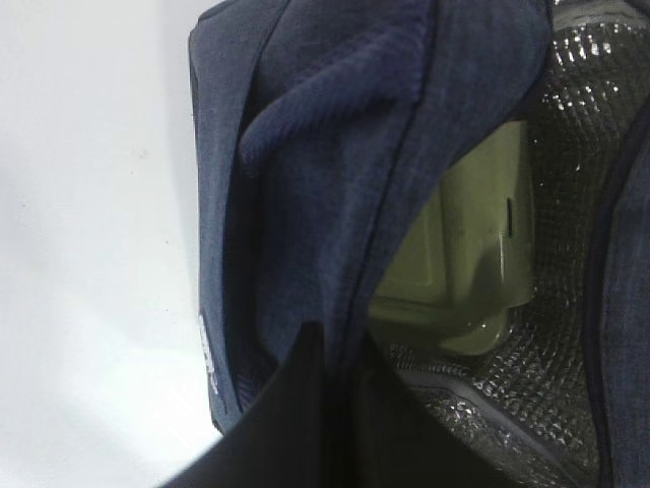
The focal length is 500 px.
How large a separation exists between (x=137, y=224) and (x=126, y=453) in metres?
0.16

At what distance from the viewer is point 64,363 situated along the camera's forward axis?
0.34m

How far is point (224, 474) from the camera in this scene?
0.207 feet

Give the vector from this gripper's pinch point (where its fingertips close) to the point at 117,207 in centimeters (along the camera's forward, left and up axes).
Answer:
(20.0, 13.5, 4.4)

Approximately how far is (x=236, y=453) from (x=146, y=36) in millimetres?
293

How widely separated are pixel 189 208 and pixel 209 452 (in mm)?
263

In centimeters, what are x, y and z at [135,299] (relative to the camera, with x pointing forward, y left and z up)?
(33.0, 12.4, -4.7)

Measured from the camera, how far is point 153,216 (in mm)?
321

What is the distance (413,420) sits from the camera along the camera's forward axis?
0.254 ft

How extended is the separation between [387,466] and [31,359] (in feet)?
1.14

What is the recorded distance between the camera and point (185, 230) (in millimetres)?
322

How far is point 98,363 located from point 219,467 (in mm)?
312

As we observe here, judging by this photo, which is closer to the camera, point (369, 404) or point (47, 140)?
point (369, 404)

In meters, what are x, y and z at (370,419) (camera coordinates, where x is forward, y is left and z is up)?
(0.078, -0.007, -0.030)

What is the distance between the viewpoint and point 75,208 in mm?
321

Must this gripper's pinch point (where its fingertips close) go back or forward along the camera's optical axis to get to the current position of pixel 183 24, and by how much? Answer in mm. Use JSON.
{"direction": "forward", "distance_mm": 181}

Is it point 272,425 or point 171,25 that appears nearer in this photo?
point 272,425

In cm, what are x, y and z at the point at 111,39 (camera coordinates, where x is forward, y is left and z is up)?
(30.4, 12.9, 11.4)

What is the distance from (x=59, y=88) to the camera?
31.0 centimetres

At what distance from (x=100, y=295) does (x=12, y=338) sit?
0.07 metres

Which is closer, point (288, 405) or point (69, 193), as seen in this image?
point (288, 405)

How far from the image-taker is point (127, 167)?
0.32 m

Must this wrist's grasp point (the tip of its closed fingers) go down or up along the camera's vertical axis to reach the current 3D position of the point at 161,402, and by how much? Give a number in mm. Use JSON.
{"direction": "down", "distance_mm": 86}

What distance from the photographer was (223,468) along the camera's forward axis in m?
0.07

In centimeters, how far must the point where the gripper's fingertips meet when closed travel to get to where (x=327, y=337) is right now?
1.8
